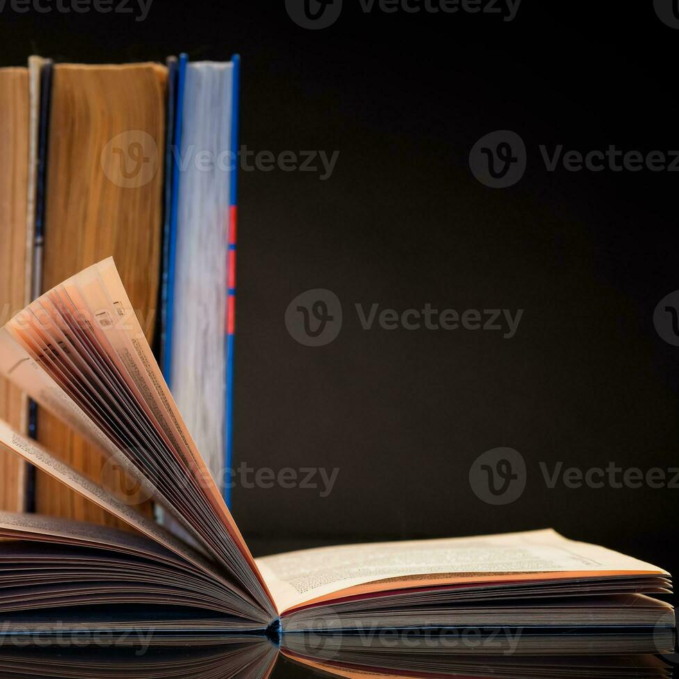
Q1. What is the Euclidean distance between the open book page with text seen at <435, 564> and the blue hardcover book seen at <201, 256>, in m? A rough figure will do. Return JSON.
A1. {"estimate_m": 0.16}

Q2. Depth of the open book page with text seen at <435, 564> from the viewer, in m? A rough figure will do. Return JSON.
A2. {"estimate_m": 0.49}

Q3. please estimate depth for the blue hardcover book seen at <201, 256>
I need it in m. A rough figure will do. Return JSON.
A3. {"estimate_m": 0.56}

